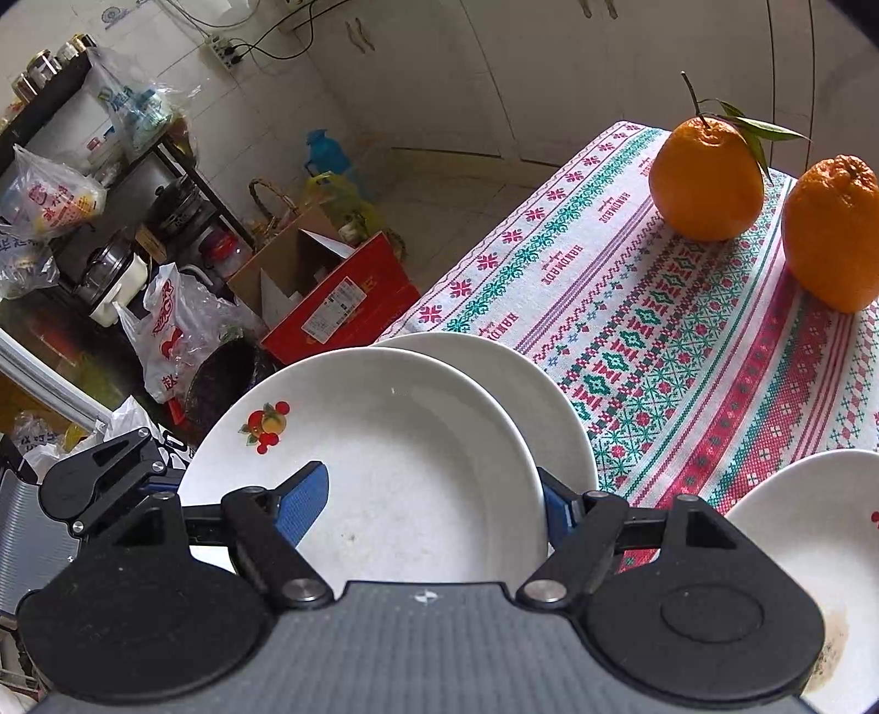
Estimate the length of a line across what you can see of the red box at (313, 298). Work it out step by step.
Physical span ≈ 29.8 cm
Endpoints: (262, 343), (385, 236)
Span in the image = sqrt((385 - 262)^2 + (343 - 236)^2) = 163 px
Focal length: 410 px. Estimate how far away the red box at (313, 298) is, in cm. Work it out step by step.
Depth = focal length * physical span / span in the image = 410 * 29.8 / 163 = 75.0 cm
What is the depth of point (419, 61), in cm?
99.1
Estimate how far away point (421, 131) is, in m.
1.31
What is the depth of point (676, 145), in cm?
17.7
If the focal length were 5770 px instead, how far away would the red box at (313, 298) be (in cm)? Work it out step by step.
Depth = focal length * physical span / span in the image = 5770 * 29.8 / 163 = 1054.9 cm
